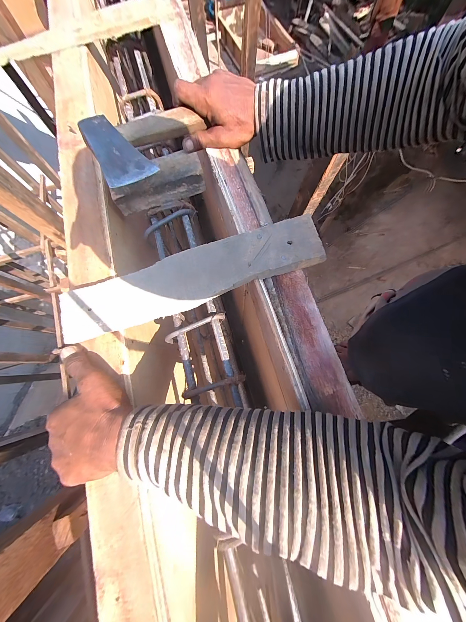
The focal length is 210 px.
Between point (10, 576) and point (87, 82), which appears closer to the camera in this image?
point (10, 576)

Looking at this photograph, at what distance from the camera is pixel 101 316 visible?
10.14 inches

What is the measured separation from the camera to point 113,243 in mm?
307

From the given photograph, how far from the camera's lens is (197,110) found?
29.5 cm

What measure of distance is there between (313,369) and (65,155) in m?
0.513

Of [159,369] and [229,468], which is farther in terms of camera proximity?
[159,369]

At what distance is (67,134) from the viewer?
353 mm

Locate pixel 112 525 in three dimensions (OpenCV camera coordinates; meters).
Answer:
(-0.128, 0.228, 0.219)

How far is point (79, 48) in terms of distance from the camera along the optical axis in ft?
1.354

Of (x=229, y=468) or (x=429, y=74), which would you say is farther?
(x=429, y=74)

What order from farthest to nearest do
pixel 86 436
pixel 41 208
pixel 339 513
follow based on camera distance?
pixel 41 208
pixel 86 436
pixel 339 513

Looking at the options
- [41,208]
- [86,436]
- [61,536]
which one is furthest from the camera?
[41,208]

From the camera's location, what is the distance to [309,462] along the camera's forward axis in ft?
0.538

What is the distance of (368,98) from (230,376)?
422 mm

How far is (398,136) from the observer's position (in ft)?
0.958

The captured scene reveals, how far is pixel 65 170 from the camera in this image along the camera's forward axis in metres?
0.346

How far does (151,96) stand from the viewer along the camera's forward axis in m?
0.420

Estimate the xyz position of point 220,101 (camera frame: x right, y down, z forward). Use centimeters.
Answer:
(-1.7, -28.7, 28.2)

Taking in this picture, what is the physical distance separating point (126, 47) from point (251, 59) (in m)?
0.535

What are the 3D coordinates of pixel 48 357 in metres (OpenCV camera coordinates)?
(-1.440, 0.362, 1.608)

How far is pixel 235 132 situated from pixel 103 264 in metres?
0.275

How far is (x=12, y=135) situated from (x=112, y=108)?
1.494 m

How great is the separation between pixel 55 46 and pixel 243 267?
0.606 m
